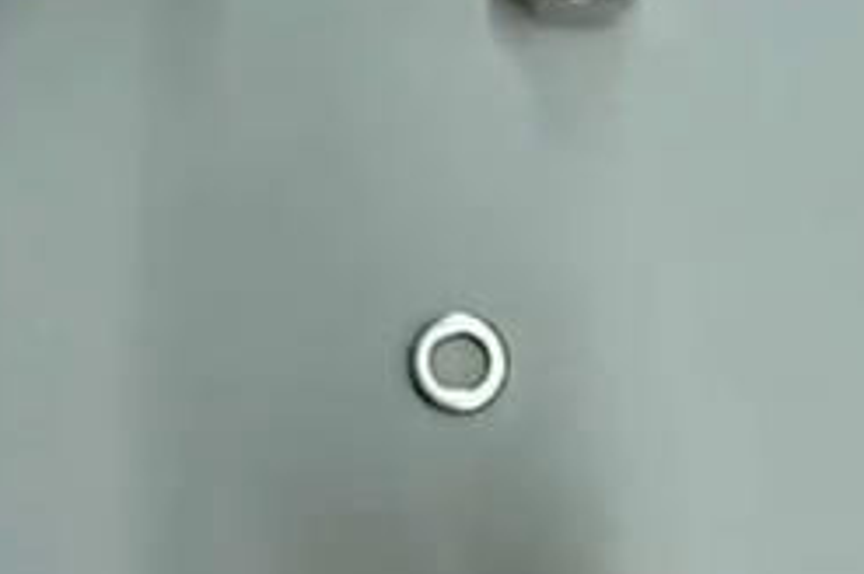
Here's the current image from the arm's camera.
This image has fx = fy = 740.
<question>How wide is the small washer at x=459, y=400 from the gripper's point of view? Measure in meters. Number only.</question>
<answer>0.02</answer>
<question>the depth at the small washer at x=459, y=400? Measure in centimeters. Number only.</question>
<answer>14</answer>
